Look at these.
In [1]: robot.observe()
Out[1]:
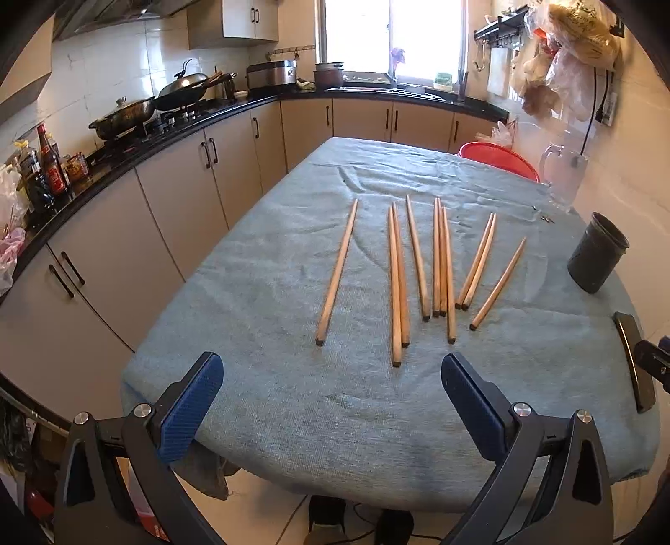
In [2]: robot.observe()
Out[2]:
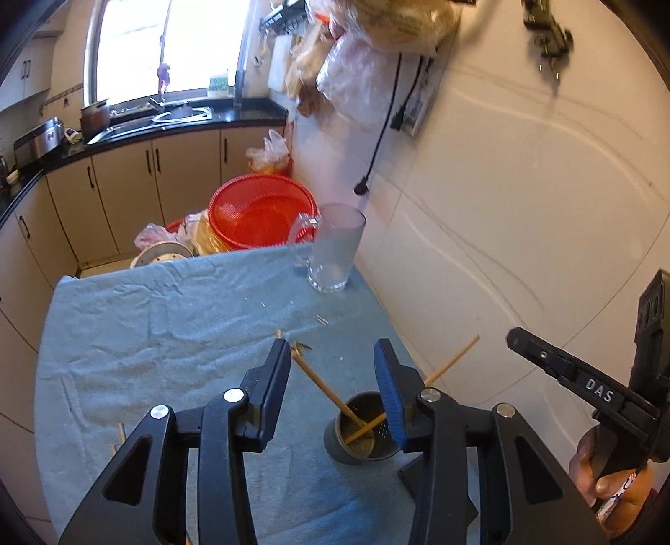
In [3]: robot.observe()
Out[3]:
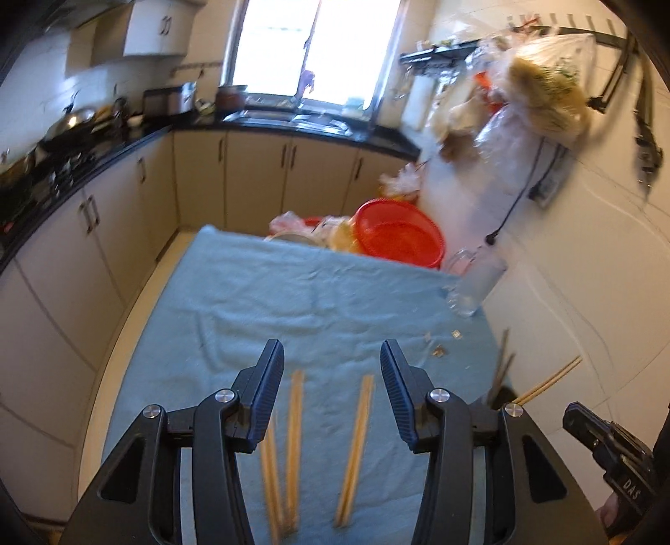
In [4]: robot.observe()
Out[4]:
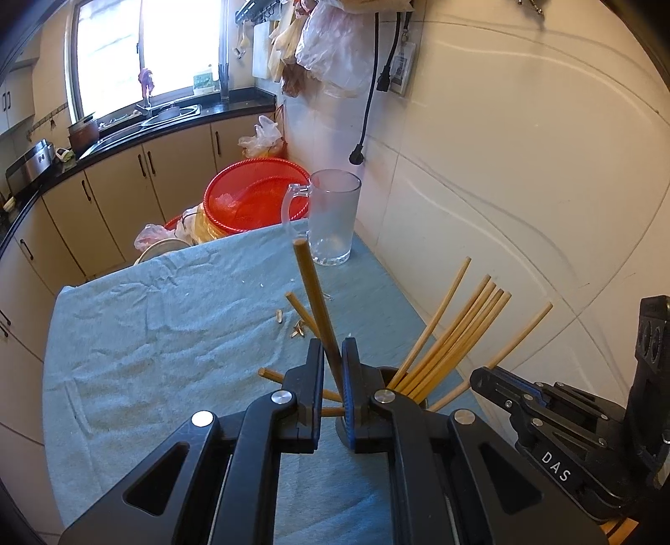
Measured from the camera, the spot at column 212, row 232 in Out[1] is 44.4 inches away.
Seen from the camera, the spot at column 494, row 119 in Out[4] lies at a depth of 10.3 inches.
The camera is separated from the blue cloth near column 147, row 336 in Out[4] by 12.6 inches.
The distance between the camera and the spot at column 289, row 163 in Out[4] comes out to 30.4 inches.
